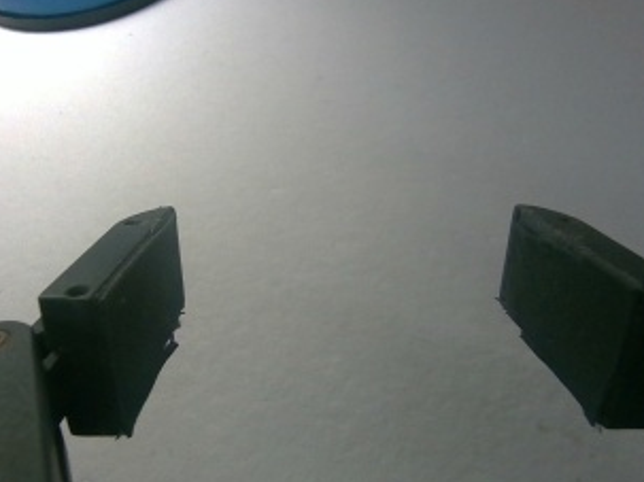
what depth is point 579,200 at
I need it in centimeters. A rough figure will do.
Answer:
15
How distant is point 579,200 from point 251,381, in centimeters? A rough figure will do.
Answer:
12
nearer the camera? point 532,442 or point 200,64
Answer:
point 532,442
